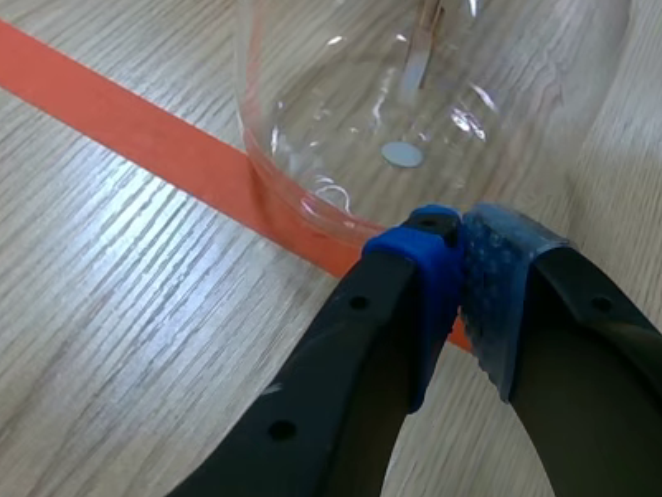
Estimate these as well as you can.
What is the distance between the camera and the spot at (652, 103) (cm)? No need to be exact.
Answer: Looks like 22 cm.
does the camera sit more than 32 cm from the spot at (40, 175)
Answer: no
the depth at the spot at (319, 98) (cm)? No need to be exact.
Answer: The camera is 20 cm from the spot at (319, 98).
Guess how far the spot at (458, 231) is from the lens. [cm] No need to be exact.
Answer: Close to 12 cm.
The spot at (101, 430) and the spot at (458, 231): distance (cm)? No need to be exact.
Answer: I'd say 9 cm.
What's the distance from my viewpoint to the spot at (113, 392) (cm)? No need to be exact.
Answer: Roughly 16 cm from the viewpoint.
